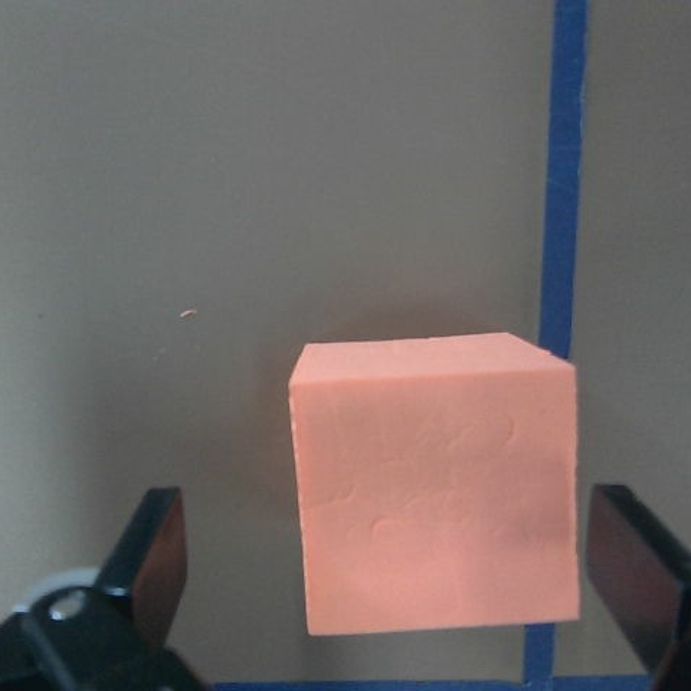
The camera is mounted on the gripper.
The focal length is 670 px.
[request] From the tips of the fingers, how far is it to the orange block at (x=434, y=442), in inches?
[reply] I estimate 1 in.
